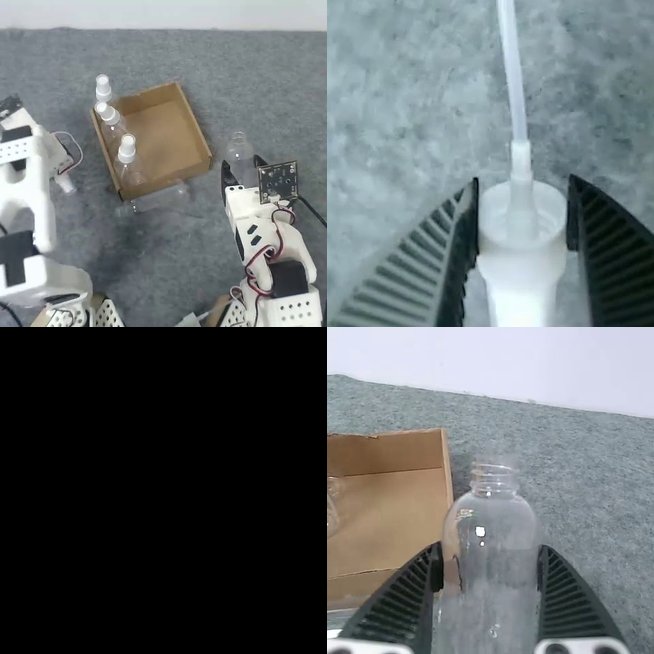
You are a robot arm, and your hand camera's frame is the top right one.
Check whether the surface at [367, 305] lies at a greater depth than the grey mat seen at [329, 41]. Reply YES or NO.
NO
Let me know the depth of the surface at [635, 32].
Roughly 12.9 centimetres.
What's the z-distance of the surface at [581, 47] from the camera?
Roughly 13.2 centimetres from the viewpoint.
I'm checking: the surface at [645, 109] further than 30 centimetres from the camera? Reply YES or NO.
NO
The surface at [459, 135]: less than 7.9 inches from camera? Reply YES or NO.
YES
